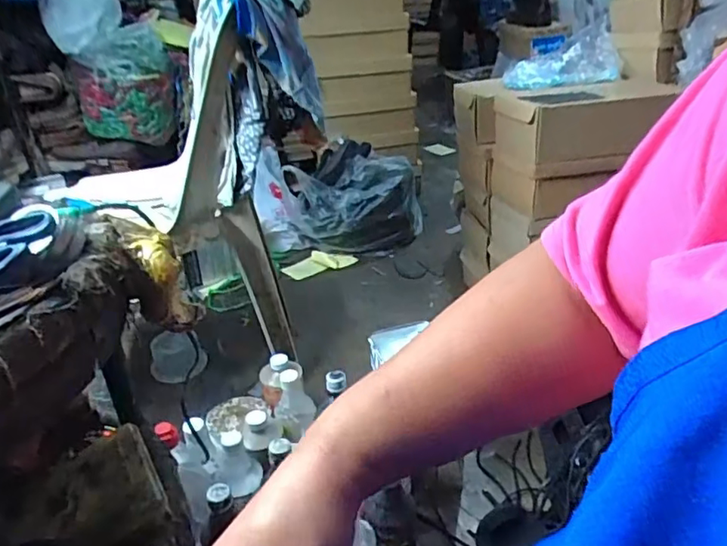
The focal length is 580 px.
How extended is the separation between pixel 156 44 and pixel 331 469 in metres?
1.517

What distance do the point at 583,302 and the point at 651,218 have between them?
65 mm

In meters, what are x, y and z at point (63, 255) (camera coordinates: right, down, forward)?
(-0.233, -0.014, 0.449)

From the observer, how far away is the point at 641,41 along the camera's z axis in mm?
1192

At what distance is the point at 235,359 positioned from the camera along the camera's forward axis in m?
1.262

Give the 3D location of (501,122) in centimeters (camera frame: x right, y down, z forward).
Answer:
(25.3, -27.5, 105.7)

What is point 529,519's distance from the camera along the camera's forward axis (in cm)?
72.8

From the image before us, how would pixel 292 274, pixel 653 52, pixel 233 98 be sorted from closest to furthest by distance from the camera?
pixel 233 98, pixel 653 52, pixel 292 274

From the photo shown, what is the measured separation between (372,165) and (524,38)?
106.7 cm

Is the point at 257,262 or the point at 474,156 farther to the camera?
the point at 474,156

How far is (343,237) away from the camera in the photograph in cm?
160.5

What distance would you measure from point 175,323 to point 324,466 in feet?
0.915

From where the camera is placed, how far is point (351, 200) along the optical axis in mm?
1601

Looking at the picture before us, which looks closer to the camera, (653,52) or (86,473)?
(86,473)

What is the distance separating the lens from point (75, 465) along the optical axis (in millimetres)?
549

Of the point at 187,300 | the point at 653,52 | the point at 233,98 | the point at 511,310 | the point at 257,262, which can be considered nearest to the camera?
the point at 511,310

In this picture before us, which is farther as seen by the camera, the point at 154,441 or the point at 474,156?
the point at 474,156

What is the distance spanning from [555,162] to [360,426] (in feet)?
2.748

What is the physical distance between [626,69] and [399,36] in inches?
32.12

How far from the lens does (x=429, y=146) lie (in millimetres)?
2445

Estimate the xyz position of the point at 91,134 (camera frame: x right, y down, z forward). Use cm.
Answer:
(-77.5, -39.2, 163.9)

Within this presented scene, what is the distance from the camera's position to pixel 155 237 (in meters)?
0.500

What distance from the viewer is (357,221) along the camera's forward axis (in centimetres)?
160.7
